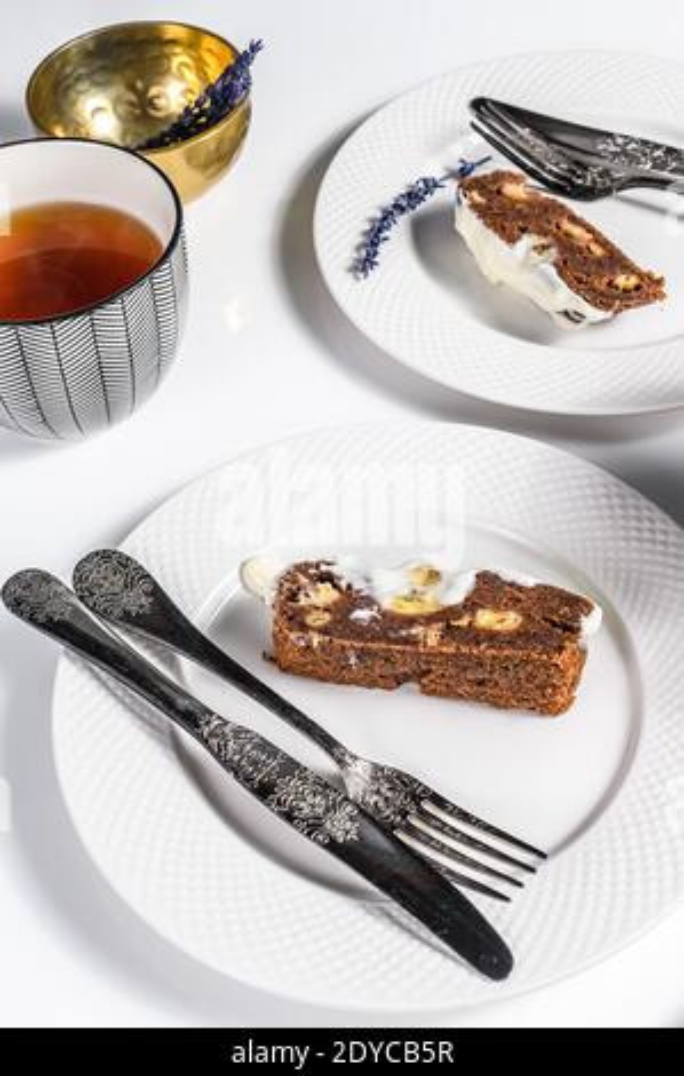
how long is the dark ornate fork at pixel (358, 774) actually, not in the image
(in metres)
0.165m.
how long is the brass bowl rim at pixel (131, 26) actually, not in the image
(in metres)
0.081m.
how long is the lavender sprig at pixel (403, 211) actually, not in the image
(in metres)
0.064m.
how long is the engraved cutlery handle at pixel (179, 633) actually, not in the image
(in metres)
0.106m.
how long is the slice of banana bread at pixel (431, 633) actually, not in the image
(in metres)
0.109m.
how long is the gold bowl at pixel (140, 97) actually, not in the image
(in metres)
0.086m.
